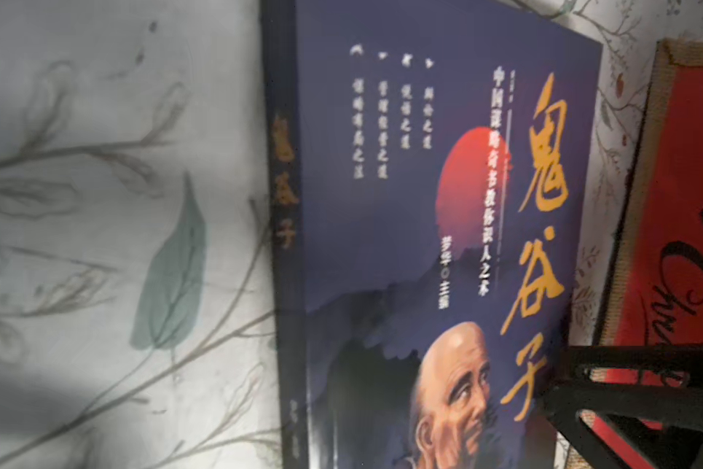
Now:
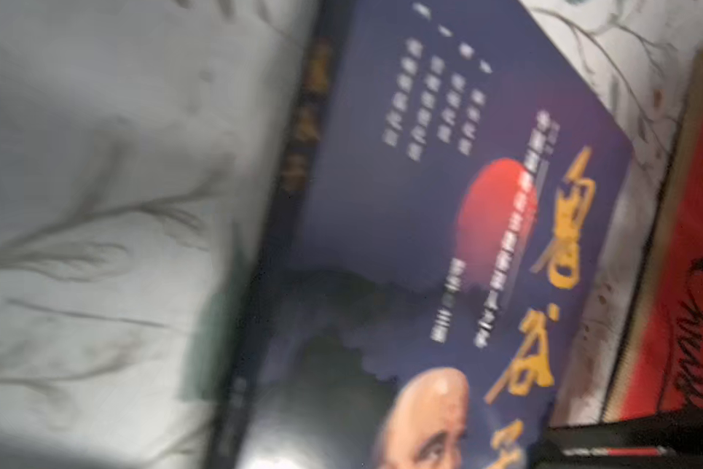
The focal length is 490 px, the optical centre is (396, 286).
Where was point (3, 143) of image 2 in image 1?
out of view
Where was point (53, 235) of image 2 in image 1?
out of view
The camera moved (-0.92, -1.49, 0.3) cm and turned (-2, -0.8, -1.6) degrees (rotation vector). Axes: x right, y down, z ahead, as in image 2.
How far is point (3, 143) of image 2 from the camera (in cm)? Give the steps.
Same point in image 1: out of view, so can't triangulate
Depth ≈ 7.0 cm
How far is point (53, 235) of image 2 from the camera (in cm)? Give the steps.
Same point in image 1: out of view, so can't triangulate
Depth ≈ 7.7 cm
